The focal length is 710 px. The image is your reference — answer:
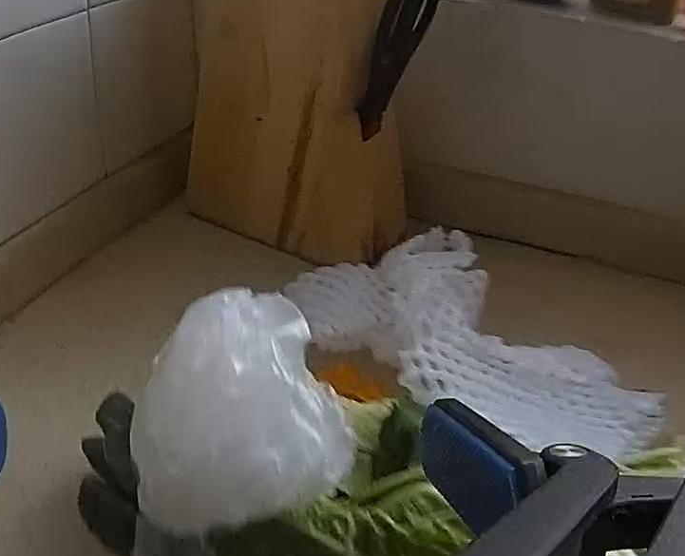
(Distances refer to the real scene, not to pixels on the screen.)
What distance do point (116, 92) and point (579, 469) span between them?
471 millimetres

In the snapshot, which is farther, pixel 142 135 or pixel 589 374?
pixel 142 135

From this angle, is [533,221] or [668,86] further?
[533,221]

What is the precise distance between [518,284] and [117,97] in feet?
1.045

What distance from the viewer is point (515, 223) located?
0.523m

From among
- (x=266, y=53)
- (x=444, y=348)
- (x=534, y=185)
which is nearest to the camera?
(x=444, y=348)

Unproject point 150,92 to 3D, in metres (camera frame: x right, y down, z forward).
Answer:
(-0.148, -0.145, 0.524)

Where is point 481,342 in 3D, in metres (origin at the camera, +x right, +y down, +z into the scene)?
(0.069, 0.032, 0.343)

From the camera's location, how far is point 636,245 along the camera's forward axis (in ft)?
1.623

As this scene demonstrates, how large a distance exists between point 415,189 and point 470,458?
433mm

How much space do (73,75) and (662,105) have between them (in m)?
0.410

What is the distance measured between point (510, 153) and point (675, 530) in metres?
0.461

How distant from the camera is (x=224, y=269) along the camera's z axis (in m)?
0.483

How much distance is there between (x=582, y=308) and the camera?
0.462m

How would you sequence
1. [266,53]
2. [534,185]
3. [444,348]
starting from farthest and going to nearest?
[534,185] → [266,53] → [444,348]

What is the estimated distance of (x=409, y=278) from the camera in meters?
0.390

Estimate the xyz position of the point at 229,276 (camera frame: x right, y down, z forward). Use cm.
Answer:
(-7.6, -0.1, 47.4)

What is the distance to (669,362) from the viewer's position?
16.36 inches

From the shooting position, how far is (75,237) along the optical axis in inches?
18.37

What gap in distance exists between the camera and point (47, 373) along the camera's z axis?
0.377 m

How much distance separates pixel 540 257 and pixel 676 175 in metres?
0.121

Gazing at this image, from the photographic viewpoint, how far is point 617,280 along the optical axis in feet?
1.610

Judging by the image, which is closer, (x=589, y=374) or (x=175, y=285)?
(x=589, y=374)
